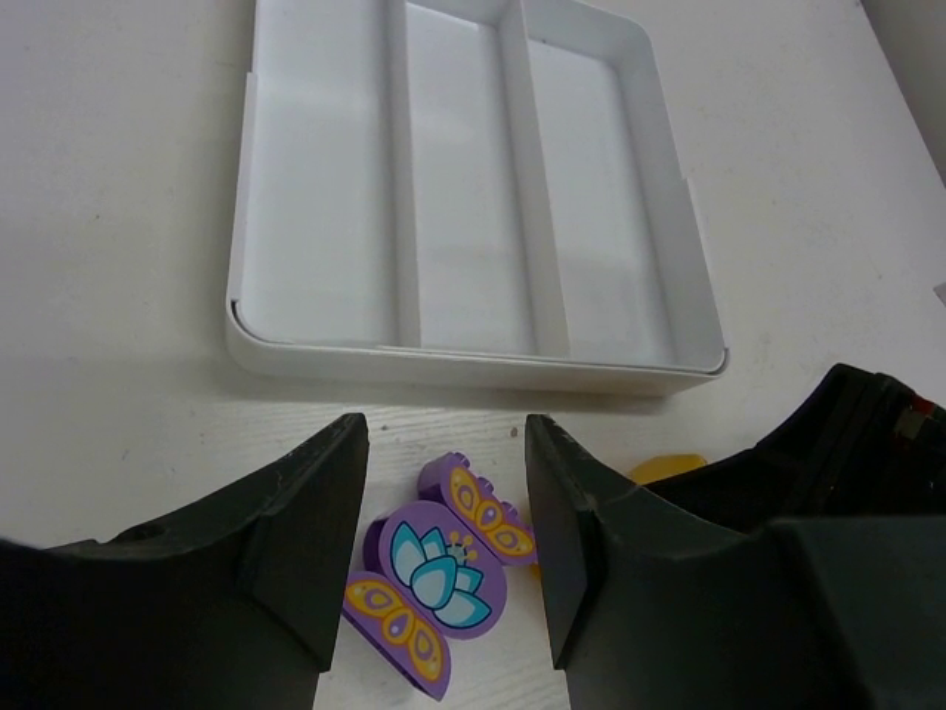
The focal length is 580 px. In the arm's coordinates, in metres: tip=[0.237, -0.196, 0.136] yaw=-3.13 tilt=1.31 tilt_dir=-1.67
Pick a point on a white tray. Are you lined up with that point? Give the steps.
White tray: pixel (464, 206)
Going straight down, the gripper lands at: (352, 503)
Offset right in the picture ≈ 0.051 m
Offset up in the picture ≈ 0.172 m
Picture right, in the arm's axes = (cos(yaw), sin(yaw)) = (cos(-3.13), sin(-3.13)) = (-1.000, -0.012)
Picture up, in the arm's axes = (-sin(yaw), cos(yaw)) = (0.012, -1.000)
Move = offset right × picture right + offset up × picture up = 0.051 × (-1.000, -0.012) + 0.172 × (0.012, -1.000) = (-0.049, -0.173) m
New position = tip + move = (0.237, -0.196) + (-0.049, -0.173) = (0.188, -0.369) m
Distance to move = √((-0.049)² + (-0.173)²) = 0.180 m
Lined up (within 0.02 m)? 0.180 ≥ 0.02, so no
